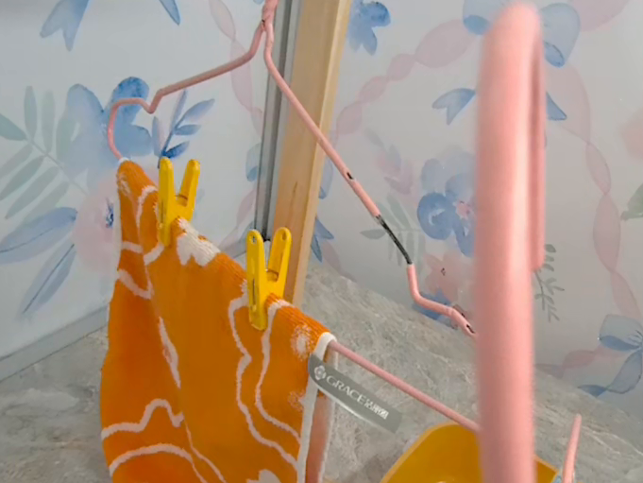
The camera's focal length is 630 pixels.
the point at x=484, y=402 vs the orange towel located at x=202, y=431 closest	the point at x=484, y=402
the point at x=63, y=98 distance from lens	27 in
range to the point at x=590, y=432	27 in
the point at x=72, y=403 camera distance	26 in
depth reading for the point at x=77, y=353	28 in
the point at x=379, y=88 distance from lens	34 in
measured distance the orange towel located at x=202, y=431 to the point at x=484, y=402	17 in
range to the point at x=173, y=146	32 in
